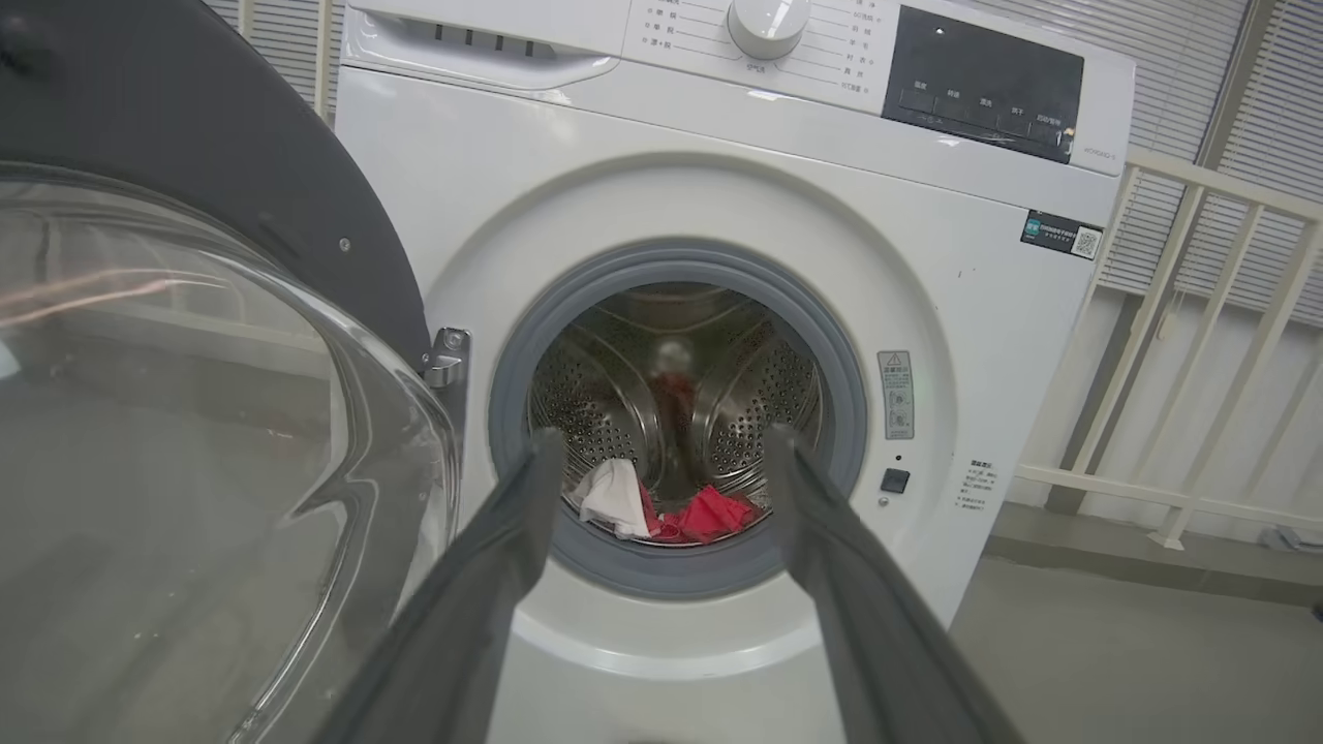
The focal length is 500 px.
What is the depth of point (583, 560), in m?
0.492
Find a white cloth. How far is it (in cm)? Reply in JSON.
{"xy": [608, 499], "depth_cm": 55.7}
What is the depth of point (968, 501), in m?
0.453
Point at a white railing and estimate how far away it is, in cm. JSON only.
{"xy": [1205, 182], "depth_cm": 105.3}
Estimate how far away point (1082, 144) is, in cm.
36.8
